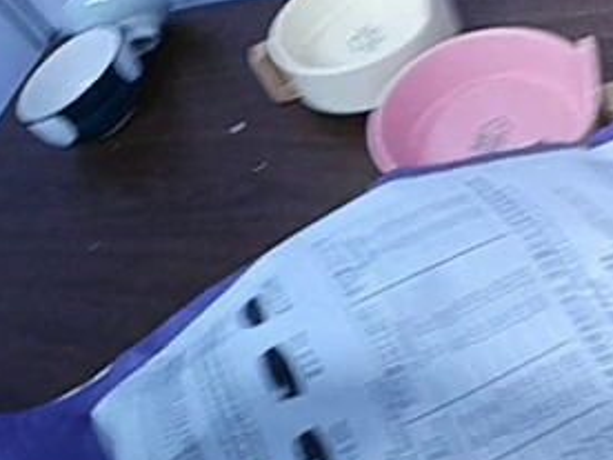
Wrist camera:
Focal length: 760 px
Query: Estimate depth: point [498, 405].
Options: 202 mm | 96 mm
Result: 202 mm
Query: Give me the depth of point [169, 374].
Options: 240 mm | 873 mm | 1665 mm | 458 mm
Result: 240 mm
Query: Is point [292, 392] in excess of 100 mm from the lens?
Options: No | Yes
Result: Yes
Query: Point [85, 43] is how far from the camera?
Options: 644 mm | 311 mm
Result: 644 mm
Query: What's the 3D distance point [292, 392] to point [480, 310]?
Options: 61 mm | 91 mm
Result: 61 mm
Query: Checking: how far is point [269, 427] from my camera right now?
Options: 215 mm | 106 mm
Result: 215 mm
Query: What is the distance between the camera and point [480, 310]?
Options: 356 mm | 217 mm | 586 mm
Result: 217 mm
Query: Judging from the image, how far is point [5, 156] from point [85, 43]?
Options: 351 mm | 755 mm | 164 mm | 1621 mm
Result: 164 mm
